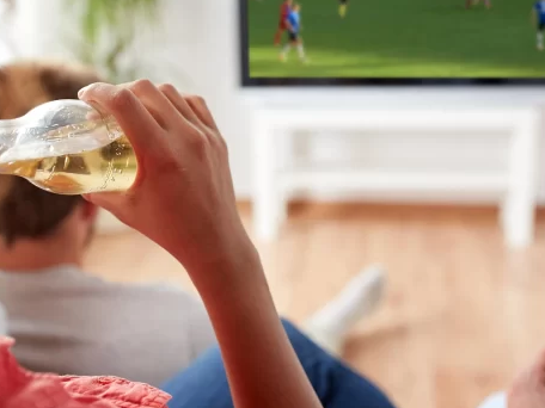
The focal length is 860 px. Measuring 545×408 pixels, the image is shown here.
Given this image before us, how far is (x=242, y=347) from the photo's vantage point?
570 millimetres

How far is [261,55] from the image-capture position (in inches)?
128

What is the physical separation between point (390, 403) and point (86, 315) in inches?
16.9

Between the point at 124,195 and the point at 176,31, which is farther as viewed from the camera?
the point at 176,31

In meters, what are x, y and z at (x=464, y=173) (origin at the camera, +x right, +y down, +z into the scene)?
(0.75, -0.12, 3.39)

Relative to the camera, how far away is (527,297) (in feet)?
8.74

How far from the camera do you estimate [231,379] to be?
580mm

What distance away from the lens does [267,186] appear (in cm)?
335

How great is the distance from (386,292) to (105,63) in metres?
1.40

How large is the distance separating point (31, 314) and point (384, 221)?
2474mm

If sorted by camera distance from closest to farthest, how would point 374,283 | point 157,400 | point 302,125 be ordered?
point 157,400 → point 374,283 → point 302,125

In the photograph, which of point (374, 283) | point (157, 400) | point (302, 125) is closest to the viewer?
point (157, 400)

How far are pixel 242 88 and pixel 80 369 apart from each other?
2.42m

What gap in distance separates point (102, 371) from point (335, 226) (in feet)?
7.84

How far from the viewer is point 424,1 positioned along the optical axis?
3.30 m

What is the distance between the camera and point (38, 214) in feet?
4.04

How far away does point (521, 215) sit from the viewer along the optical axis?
3.23 metres

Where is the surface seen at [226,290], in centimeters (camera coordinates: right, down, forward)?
(-3, 6, 56)

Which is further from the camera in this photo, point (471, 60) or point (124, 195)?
point (471, 60)

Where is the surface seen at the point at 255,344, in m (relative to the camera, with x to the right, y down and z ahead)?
(-0.01, 0.09, 0.57)

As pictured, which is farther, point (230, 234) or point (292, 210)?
point (292, 210)

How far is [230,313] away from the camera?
0.57 metres

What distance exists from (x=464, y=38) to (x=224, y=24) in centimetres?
99
